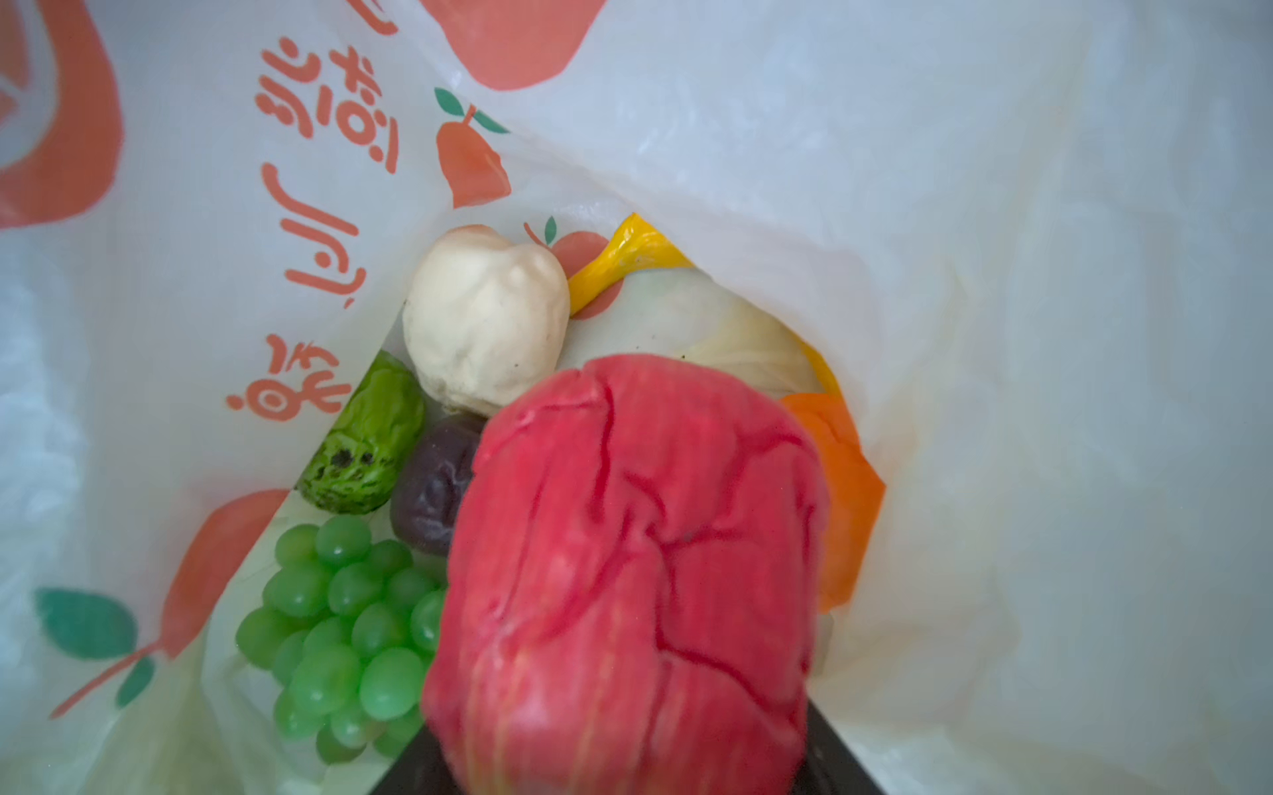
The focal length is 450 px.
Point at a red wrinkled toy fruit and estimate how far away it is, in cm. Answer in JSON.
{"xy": [620, 666], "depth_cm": 5.7}
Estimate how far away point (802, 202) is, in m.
0.094
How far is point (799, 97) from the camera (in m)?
0.086
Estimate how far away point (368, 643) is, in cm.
14.5
